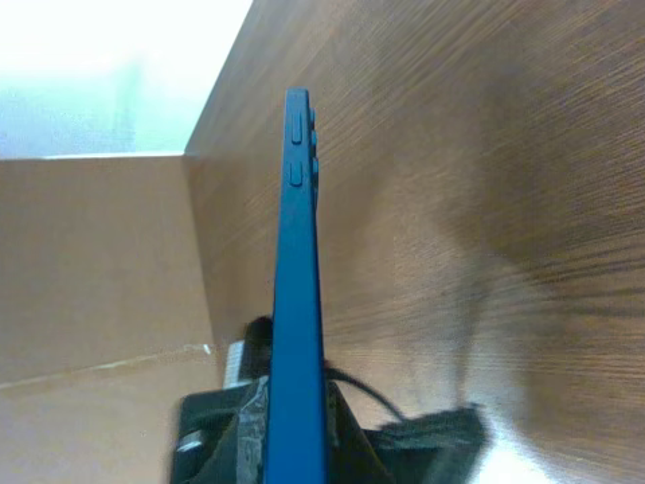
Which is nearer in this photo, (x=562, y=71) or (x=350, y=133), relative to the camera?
(x=562, y=71)

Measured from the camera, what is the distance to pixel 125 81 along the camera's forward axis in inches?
25.35

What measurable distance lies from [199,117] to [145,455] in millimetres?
621

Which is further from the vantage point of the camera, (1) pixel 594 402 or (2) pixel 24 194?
(2) pixel 24 194

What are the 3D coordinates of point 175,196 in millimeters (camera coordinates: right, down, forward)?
(-310, -95, 905)

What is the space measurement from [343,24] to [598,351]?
31.2 cm

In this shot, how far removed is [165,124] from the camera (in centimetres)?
79.7

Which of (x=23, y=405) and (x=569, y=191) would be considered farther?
(x=23, y=405)

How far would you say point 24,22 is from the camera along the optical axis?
49.3cm

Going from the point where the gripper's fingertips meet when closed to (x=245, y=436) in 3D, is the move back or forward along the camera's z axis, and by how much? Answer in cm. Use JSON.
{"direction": "back", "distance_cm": 2.8}

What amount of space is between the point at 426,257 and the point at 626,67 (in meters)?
0.160

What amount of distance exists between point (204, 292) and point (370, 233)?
0.597 m

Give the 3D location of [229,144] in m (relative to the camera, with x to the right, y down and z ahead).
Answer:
(-0.144, -0.150, 0.664)

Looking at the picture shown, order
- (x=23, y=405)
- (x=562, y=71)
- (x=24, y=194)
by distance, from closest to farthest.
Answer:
(x=562, y=71) < (x=23, y=405) < (x=24, y=194)

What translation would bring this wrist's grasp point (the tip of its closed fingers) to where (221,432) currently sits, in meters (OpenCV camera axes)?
(-0.038, 0.044, 0.083)

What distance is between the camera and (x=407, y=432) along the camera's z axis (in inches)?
8.66

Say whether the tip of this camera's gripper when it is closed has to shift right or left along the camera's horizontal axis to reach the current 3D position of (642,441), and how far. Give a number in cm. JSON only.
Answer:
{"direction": "right", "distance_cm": 15.0}

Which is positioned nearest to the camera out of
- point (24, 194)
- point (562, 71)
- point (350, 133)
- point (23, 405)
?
point (562, 71)

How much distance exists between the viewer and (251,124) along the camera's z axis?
58.0 centimetres

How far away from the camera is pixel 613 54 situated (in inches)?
7.83

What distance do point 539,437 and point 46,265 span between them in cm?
80.3

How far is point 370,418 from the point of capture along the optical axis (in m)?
0.398

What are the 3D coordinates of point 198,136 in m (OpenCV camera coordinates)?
(-0.235, -0.199, 0.812)

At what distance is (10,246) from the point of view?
0.738 m

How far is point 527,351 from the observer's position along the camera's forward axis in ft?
0.823

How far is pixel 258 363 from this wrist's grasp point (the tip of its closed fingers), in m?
0.165

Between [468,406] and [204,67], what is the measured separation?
0.591 meters
